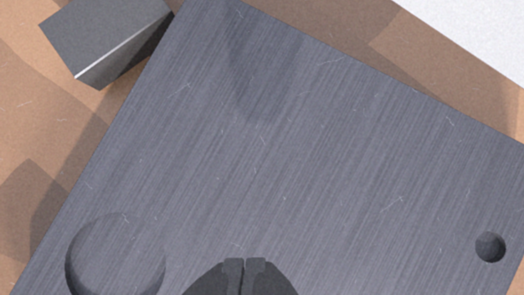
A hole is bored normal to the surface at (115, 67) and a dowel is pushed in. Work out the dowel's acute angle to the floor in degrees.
Approx. 0 degrees.
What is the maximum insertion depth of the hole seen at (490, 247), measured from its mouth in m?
Approx. 0.005 metres.
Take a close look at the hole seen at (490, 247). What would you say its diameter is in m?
Approx. 0.015 metres.
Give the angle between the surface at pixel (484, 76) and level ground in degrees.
Approx. 0 degrees.
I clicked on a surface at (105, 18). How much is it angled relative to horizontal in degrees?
Approx. 0 degrees.
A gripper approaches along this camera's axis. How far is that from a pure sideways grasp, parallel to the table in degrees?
Approx. 84 degrees.
